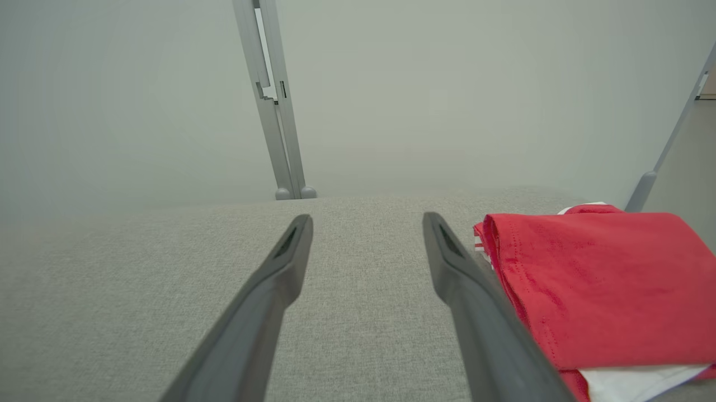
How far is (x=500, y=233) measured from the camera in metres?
0.227

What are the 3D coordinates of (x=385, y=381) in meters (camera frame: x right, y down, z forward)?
(0.021, 0.131, 0.195)

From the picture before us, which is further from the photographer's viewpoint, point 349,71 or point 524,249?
point 349,71

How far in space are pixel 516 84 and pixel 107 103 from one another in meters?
0.947

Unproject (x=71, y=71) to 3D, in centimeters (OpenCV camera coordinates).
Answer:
(-63.8, -28.6, 58.4)

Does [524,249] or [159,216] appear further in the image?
[159,216]

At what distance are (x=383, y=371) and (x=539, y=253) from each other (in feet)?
0.512

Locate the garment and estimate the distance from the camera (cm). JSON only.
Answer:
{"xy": [604, 284], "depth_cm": 20.4}

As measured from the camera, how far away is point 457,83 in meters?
0.618

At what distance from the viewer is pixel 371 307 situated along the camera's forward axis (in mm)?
245

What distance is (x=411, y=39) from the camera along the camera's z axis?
0.572m

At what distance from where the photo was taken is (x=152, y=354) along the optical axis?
0.215m

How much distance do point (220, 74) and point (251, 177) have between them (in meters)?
0.251

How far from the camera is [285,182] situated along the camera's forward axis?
0.739m

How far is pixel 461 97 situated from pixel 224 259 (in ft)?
1.937

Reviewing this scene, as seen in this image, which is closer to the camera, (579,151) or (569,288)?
(569,288)

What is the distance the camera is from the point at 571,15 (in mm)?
553

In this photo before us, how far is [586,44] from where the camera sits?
22.85 inches
